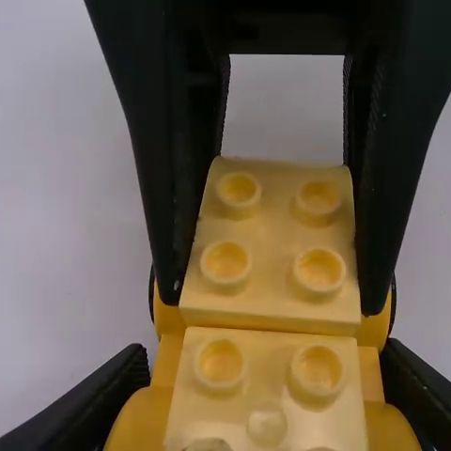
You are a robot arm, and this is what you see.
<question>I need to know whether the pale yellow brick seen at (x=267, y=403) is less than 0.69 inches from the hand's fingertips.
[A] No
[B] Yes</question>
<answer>A</answer>
